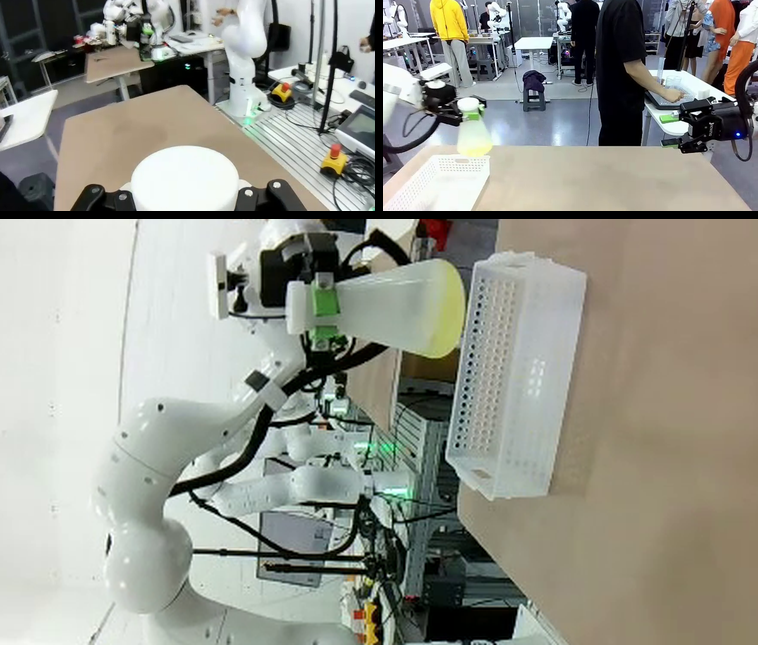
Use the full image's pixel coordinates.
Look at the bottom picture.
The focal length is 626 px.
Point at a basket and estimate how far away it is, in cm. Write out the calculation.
Location: (514, 375)
Edges: (498, 497), (533, 253)
Span in pixels = sqrt((533 - 498)^2 + (497 - 253)^2) = 246 px
Physical span: about 27.6 cm
Depth = focal length * physical span / span in pixels = 626 * 27.6 / 246 = 70.2 cm
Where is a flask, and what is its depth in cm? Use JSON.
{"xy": [394, 308], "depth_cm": 60.3}
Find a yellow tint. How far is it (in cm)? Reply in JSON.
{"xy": [444, 308], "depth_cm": 60.7}
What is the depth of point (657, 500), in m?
0.52
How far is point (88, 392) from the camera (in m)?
3.57
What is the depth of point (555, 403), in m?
0.70
